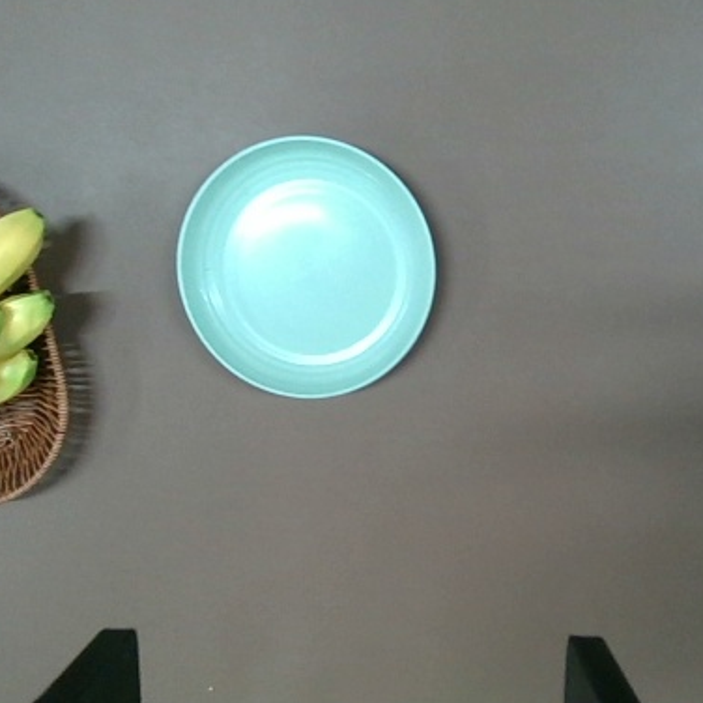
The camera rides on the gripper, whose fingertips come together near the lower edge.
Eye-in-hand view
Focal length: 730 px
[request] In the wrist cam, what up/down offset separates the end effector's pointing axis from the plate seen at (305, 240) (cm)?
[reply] Around 15 cm up, I think.
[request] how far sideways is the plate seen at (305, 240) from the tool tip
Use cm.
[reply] 6 cm left to line up with the plate seen at (305, 240).
